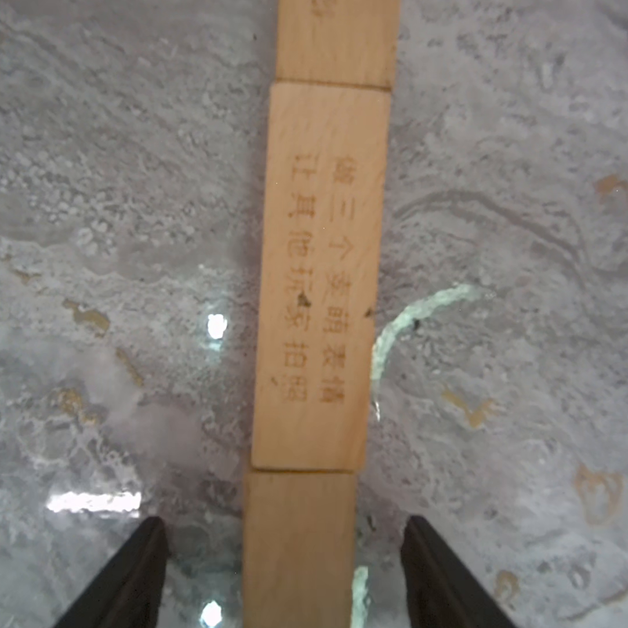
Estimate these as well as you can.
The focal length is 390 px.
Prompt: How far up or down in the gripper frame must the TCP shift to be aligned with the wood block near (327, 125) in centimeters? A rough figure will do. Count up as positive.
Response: 8

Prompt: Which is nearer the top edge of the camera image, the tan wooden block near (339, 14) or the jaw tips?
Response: the tan wooden block near (339, 14)

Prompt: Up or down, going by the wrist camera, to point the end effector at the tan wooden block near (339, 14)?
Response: up

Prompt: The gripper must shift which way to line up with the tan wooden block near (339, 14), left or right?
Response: right

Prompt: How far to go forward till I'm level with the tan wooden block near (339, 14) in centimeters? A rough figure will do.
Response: 3

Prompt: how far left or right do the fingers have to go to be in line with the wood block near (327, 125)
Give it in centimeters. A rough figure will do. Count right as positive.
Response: 1

